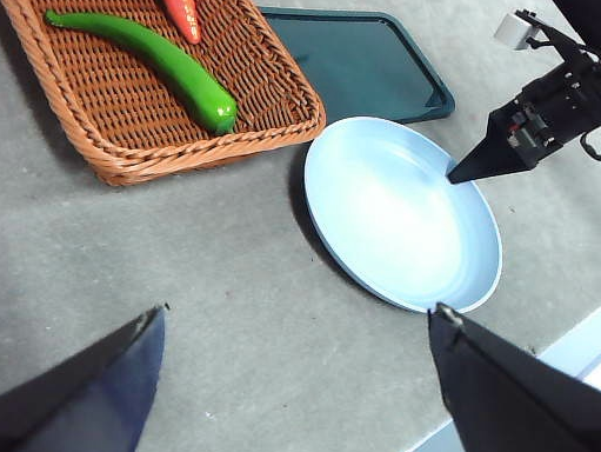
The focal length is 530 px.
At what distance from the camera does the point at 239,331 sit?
1.163ft

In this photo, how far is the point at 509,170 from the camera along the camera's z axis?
46.8 centimetres

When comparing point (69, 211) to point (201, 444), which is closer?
point (201, 444)

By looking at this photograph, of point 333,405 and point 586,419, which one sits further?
point 333,405

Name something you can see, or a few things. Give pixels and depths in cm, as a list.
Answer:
- blue plate (402, 215): 48.5 cm
- dark green tray (355, 55): 58.8 cm
- pepper (155, 57): 40.3 cm
- wicker basket (256, 138): 36.7 cm
- grey bench (92, 273): 33.1 cm

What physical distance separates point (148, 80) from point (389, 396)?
300 millimetres

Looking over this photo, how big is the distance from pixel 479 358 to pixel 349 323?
29.6 centimetres

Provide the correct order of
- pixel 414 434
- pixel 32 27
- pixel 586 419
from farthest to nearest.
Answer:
pixel 414 434
pixel 32 27
pixel 586 419

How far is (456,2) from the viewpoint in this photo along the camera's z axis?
2.581 feet

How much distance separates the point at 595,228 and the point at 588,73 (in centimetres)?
29.5

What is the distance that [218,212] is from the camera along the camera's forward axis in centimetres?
39.7

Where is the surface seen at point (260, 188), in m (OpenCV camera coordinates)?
(-0.032, -0.030, 0.428)

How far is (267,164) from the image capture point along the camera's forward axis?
0.445 m

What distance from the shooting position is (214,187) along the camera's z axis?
1.337 ft

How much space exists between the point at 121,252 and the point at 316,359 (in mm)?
149

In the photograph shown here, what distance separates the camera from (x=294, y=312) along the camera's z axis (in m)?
0.381

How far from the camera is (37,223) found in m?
0.332

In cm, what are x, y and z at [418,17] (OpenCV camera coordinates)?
(15.7, -27.8, 70.9)
